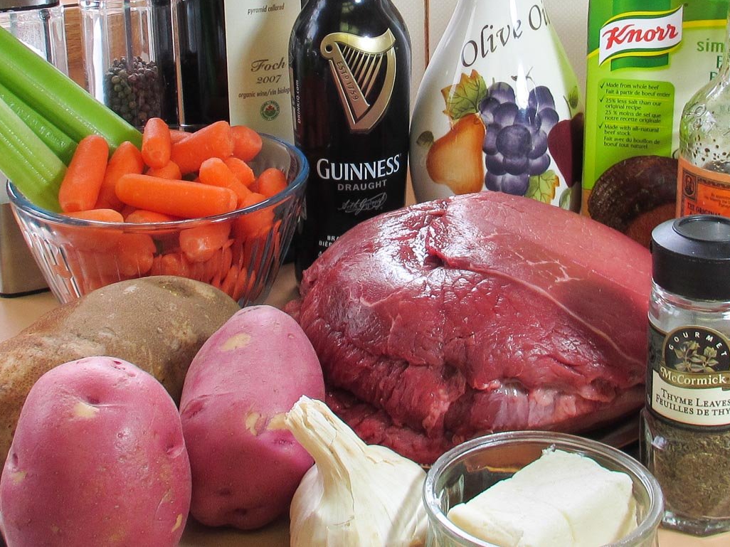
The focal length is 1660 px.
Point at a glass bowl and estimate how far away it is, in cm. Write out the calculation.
Pixel: (160, 243)
Endpoints: (35, 259), (295, 222)
Span in pixels = √((295 − 35)² + (259 − 222)²) = 263 px
Actual span ≈ 11.7 cm
Depth = focal length × actual span / span in pixels = 1660 × 11.7 / 263 = 73.8 cm
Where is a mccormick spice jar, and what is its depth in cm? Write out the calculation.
Pixel: (705, 369)
Endpoints: (699, 532), (709, 215)
Span in pixels = √((709 − 699)² + (532 − 215)²) = 317 px
Actual span ≈ 12.0 cm
Depth = focal length × actual span / span in pixels = 1660 × 12.0 / 317 = 62.8 cm
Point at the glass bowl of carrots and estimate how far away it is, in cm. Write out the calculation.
Pixel: (169, 211)
Endpoints: (22, 230), (302, 193)
Span in pixels = √((302 − 22)² + (230 − 193)²) = 282 px
Actual span ≈ 12.7 cm
Depth = focal length × actual span / span in pixels = 1660 × 12.7 / 282 = 74.8 cm
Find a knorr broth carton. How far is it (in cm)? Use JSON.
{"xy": [652, 82], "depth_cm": 77.2}
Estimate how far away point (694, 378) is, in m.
0.624
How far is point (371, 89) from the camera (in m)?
0.780
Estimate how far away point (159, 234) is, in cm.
72.7
